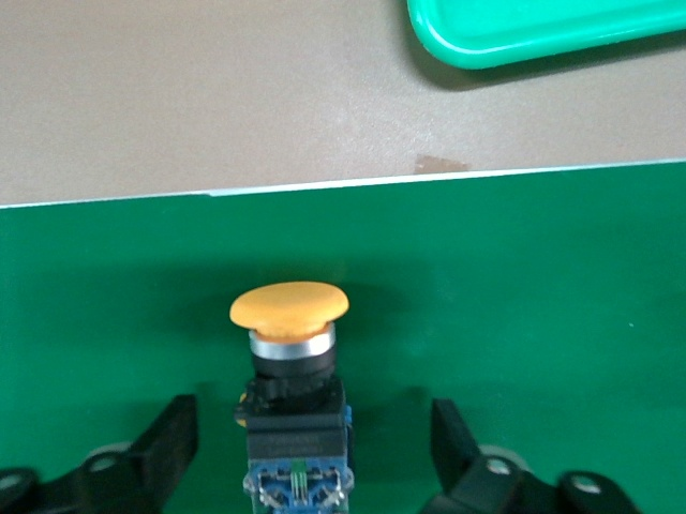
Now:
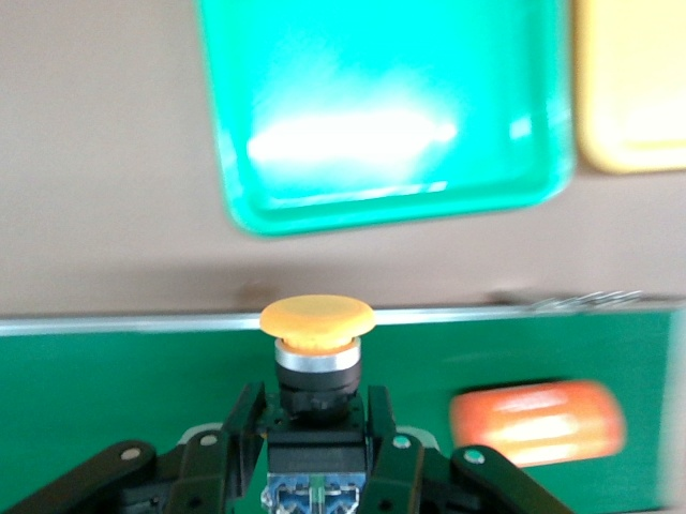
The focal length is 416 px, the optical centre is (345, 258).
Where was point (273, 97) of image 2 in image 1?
out of view
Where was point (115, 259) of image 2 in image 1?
[240, 132]
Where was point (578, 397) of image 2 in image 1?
out of view
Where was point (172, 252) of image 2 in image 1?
[319, 116]
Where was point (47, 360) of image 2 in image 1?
[172, 240]
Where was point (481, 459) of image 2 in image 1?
on the gripper
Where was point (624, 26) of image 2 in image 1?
out of view
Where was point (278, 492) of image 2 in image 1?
moved
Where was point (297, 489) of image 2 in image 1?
moved
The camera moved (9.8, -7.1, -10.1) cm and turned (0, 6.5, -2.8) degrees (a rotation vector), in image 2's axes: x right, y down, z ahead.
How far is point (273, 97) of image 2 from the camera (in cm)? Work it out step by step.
In image 1: out of view, so can't triangulate
Estimated depth ≈ 30.6 cm
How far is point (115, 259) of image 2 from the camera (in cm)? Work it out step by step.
In image 1: (240, 132)
Lens distortion: small
Without the rotation = (240, 132) rotated by (0, -6.5, 2.8) degrees = (195, 121)
Parallax in y = 121 - 259 = -138 px
Pixels from centre = 121 - 258 = -137 px
Depth = (focal length × move down - pixels from centre × move ahead) / parallax = (416 × (-7.1) - (-137) × (-10.1)) / (-138) = (-2953.6 - 1383.7) / (-138) = -4337.3 / (-138) = 31.4 cm
